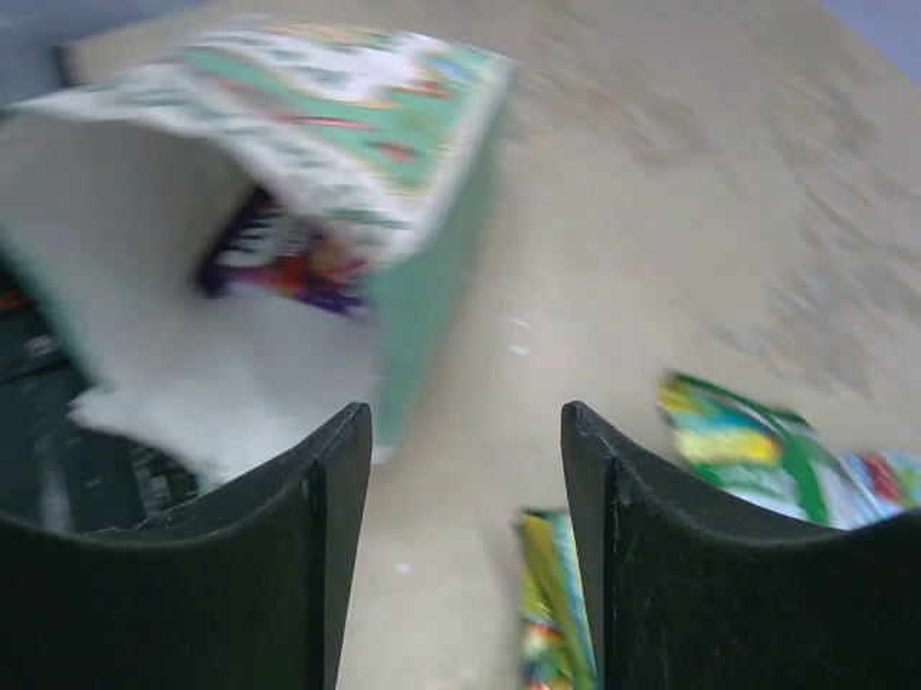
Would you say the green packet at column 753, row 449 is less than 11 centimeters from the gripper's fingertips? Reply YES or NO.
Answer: NO
